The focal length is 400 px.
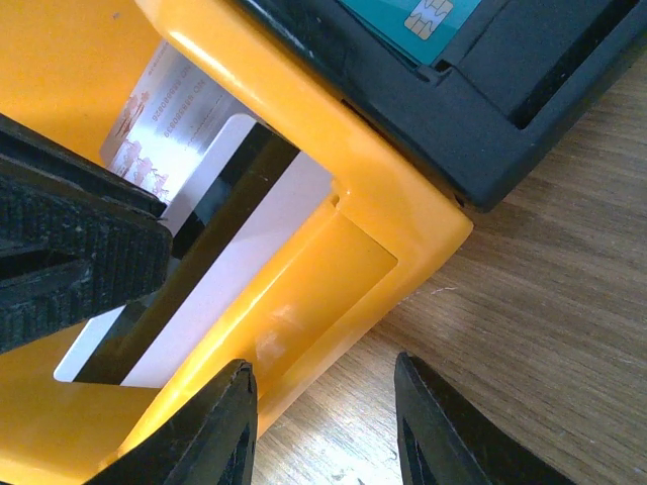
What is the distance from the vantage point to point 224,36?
61 mm

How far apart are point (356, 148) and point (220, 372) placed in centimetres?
5.4

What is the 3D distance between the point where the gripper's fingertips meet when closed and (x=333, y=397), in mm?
32

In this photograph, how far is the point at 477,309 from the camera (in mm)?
104

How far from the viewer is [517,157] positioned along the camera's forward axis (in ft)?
0.232

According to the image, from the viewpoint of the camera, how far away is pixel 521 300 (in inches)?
3.86

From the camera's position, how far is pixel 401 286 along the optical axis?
81 mm

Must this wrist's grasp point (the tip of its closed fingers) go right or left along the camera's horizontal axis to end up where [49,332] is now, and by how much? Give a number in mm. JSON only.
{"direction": "left", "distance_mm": 49}

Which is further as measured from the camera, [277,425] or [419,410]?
[277,425]

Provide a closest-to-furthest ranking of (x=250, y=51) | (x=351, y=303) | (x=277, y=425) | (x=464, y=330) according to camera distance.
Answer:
(x=250, y=51) < (x=351, y=303) < (x=464, y=330) < (x=277, y=425)

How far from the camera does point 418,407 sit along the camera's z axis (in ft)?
0.261

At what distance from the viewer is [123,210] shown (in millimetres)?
71

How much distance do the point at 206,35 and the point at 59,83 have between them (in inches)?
5.15

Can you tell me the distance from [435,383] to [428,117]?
5.0cm

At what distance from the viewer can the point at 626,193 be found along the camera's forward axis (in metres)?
0.089

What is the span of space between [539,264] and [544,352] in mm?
21

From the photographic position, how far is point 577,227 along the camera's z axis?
93 millimetres

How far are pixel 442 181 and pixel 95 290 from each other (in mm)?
66

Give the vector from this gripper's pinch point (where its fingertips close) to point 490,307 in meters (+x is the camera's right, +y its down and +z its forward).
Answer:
(0.042, -0.016, 0.006)

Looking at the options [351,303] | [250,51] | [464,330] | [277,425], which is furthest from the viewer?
[277,425]

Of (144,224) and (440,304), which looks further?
(440,304)

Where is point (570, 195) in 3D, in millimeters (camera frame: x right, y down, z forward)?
(60, -12, 95)

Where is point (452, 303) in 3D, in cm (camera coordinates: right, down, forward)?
(3.5, 1.6, 10.7)

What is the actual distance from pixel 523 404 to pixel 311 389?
0.063 metres

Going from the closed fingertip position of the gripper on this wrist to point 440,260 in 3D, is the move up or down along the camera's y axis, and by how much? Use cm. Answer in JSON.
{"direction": "up", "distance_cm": 3.0}

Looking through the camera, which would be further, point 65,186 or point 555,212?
point 555,212

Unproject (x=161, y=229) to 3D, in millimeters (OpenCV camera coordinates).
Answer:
(-32, -3, 77)
